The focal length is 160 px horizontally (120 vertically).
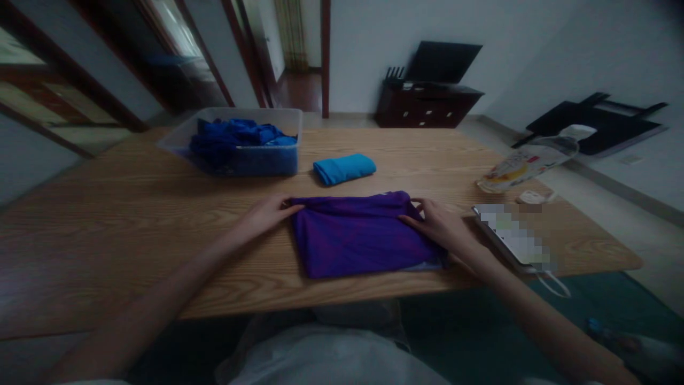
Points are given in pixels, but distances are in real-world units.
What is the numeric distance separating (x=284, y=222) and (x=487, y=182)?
22.55 inches

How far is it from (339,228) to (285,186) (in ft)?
0.730

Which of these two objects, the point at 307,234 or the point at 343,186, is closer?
the point at 307,234

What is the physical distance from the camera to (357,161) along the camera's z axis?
0.490 meters

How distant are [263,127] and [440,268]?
62.2cm

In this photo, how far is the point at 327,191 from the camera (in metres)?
0.444

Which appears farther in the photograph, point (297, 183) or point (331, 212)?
point (297, 183)

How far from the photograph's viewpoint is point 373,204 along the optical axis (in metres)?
0.389

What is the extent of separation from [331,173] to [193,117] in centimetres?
43.2

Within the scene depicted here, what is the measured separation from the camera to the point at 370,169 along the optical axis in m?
0.500

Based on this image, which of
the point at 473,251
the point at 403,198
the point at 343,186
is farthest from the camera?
the point at 343,186

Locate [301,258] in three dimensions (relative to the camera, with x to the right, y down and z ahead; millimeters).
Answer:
(-69, 168, 309)

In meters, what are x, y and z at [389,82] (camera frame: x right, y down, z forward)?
(0.594, -1.686, 1.921)

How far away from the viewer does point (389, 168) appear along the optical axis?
1.759ft

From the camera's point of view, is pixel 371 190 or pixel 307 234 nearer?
pixel 307 234

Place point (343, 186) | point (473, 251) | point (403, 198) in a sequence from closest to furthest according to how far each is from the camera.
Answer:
1. point (473, 251)
2. point (403, 198)
3. point (343, 186)

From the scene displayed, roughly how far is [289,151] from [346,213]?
0.233m

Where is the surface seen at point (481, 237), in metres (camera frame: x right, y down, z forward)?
(0.335, 0.143, 0.384)

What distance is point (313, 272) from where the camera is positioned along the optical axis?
0.295 m

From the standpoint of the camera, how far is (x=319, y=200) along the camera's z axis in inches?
13.99

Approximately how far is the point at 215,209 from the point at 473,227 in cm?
62.5

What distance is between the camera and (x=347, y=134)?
2.321 feet

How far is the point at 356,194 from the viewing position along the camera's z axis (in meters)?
0.434
